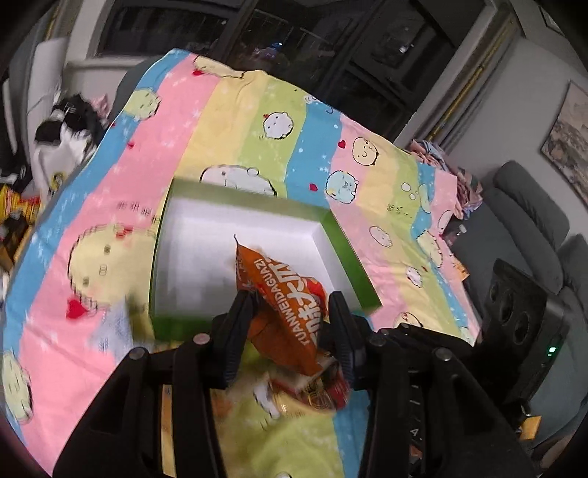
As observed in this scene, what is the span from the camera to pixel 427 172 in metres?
0.75

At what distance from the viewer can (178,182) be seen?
0.27 m

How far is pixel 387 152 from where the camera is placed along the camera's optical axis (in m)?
0.66

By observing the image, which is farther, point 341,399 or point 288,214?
point 288,214

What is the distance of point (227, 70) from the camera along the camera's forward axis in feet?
1.42

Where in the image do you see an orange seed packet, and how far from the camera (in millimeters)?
[283, 291], 114 millimeters

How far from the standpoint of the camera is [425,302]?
1.534 feet

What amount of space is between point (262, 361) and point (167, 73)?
22.54 inches

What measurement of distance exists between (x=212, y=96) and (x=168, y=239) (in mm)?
345

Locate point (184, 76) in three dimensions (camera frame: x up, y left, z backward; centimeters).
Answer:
(36.9, 24.9, -36.2)

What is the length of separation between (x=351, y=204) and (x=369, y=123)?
3.529 feet

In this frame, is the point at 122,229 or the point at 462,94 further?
the point at 462,94

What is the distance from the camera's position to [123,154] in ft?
1.02

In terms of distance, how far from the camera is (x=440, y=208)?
758 millimetres

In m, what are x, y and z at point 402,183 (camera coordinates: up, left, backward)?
(0.188, -0.357, -0.670)

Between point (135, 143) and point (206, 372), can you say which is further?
point (135, 143)

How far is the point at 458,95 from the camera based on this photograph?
0.91m
